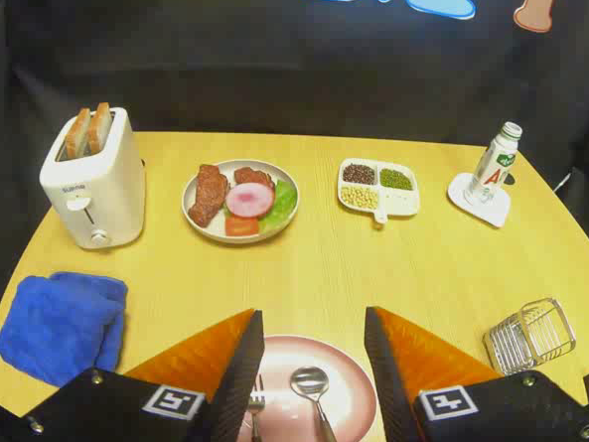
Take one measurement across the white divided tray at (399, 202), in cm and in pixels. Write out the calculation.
Real size ~ 16.7 cm
Opposite edges: (337, 186), (419, 196)
Size in the image = sqrt((419 - 337)**2 + (196 - 186)**2) = 83 px
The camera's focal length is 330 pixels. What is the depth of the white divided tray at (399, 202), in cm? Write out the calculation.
Depth = focal length * real size / size in the image = 330 * 16.7 / 83 = 66.4 cm
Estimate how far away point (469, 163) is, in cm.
79.0
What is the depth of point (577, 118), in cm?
78.5
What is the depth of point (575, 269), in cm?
51.3
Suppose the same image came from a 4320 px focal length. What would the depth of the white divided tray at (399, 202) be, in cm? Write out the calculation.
Depth = focal length * real size / size in the image = 4320 * 16.7 / 83 = 869.2 cm
